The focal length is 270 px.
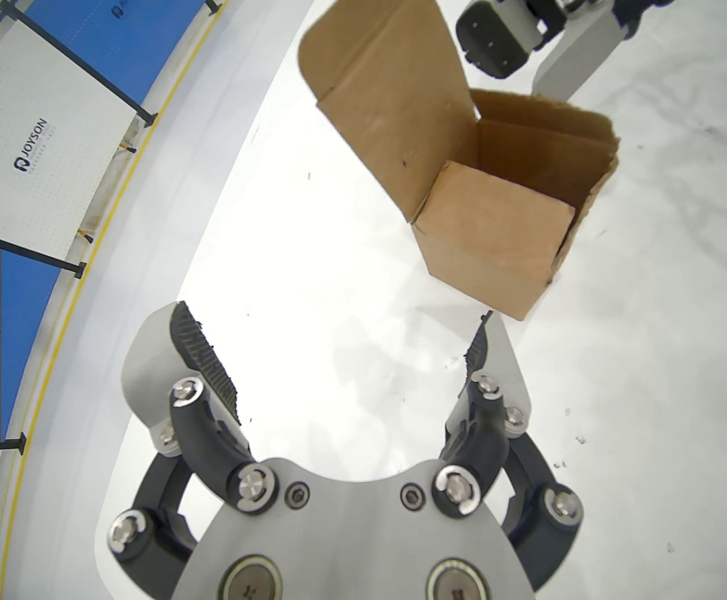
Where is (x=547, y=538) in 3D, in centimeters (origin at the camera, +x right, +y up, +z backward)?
(4.6, -5.6, -6.0)

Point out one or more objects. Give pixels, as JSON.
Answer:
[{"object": "white panel", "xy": [35, 143]}]

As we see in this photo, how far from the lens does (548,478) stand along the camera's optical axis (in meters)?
0.07

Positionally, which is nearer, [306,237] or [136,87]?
[306,237]

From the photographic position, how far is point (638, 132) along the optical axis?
0.632ft

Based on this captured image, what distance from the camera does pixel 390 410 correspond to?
0.21m

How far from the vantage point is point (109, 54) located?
1866 mm

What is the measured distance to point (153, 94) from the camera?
2215mm

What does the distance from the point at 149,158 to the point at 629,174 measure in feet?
9.17

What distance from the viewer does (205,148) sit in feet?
5.67

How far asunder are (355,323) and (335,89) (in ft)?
0.58

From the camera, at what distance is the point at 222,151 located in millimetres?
1632

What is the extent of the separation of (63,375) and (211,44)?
2885mm

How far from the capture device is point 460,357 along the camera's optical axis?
0.675 feet

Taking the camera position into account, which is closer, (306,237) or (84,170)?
(306,237)

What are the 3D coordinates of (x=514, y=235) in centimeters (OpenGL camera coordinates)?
(8.0, 3.5, -13.3)

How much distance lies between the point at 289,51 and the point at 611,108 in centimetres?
45.1
